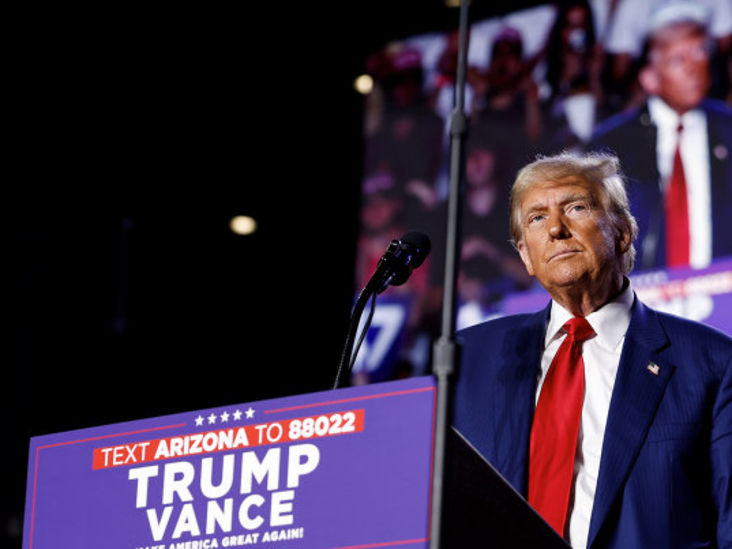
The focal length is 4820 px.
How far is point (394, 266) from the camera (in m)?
7.51
